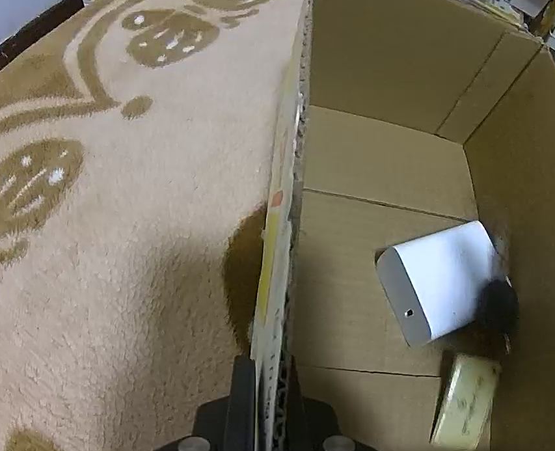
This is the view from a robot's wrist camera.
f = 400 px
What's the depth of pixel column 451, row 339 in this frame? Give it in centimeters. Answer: Around 20.0 cm
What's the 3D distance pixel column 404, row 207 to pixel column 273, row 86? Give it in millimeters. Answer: Around 134 mm
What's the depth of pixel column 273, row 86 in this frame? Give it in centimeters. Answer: Around 29.0 cm
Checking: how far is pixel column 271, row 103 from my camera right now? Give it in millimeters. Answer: Around 280 mm
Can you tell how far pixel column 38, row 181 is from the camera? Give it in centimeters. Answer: Around 23.4 cm
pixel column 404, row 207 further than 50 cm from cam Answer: No
